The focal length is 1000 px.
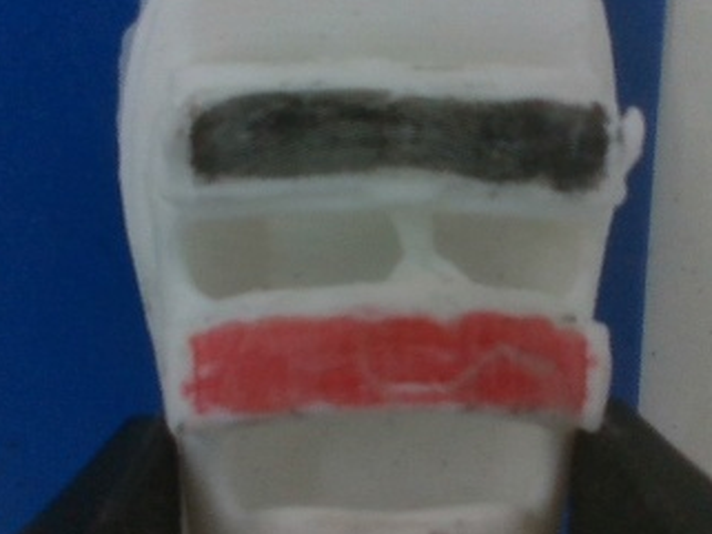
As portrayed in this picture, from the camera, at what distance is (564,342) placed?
10.1 centimetres

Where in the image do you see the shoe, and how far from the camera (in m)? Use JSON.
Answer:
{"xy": [378, 282], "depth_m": 0.096}

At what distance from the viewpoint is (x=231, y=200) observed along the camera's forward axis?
0.09m

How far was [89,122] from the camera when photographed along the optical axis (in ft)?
0.41

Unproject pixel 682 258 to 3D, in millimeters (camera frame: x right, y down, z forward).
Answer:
(43, -1, 132)

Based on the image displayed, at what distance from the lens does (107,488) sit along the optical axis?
0.322 ft

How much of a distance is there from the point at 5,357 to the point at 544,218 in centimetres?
8.0

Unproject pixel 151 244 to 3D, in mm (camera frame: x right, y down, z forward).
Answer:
(-25, -3, 121)

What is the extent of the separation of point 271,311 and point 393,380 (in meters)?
0.01

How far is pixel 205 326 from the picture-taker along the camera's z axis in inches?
3.80

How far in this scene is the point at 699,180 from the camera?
126mm

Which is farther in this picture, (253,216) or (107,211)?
(107,211)

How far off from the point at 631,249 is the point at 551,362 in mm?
38

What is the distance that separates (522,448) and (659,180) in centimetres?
4.5

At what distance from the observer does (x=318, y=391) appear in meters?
0.09

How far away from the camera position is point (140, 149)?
11.2 cm

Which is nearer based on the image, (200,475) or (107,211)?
(200,475)
